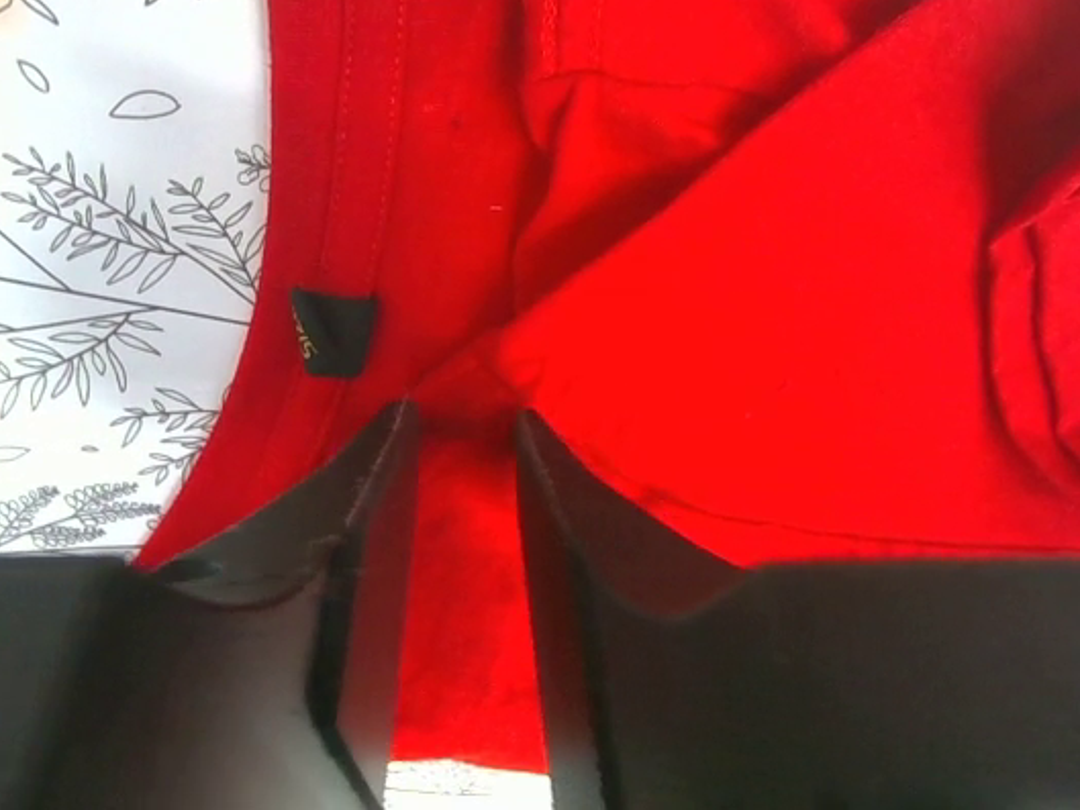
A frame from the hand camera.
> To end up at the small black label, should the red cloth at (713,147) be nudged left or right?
left
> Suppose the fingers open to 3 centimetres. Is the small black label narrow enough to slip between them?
yes
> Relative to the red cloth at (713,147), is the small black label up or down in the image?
down
